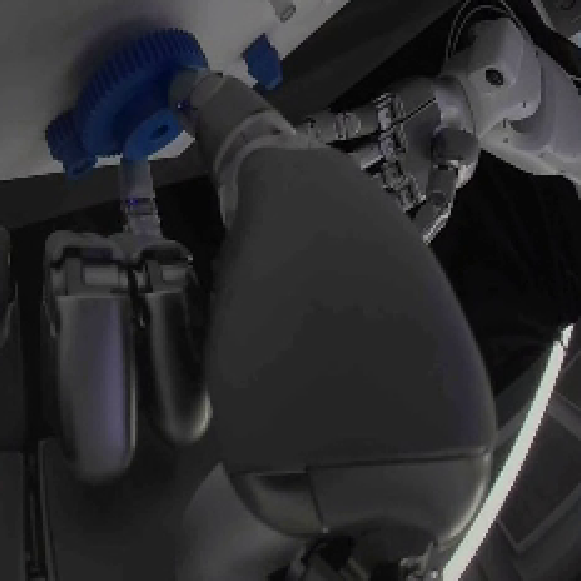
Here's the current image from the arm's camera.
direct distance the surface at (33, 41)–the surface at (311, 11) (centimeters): 18
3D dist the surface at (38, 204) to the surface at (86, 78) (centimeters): 11
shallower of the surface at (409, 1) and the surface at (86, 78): surface at (86, 78)
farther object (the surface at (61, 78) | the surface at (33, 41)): surface at (61, 78)
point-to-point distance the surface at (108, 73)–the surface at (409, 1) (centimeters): 36
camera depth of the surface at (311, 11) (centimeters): 19
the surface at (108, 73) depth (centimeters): 10
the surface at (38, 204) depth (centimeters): 18
